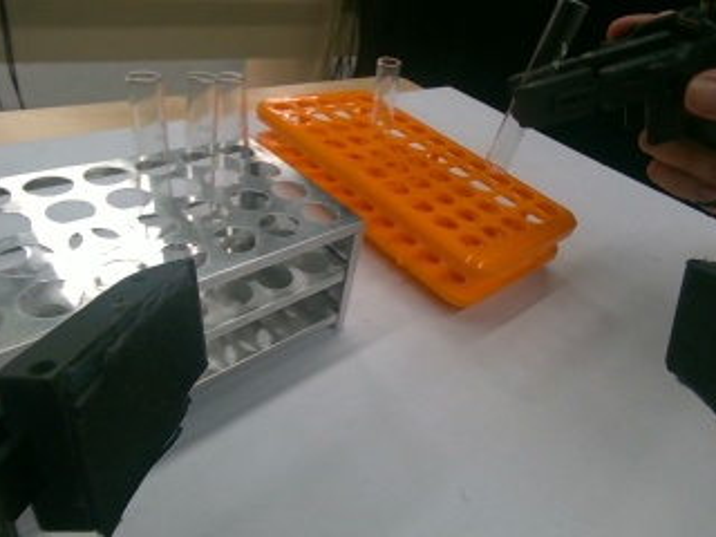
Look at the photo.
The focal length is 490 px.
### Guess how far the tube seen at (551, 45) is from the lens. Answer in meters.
0.242 m

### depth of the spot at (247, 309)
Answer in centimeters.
22.0 cm

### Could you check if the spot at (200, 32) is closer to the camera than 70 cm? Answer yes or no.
no

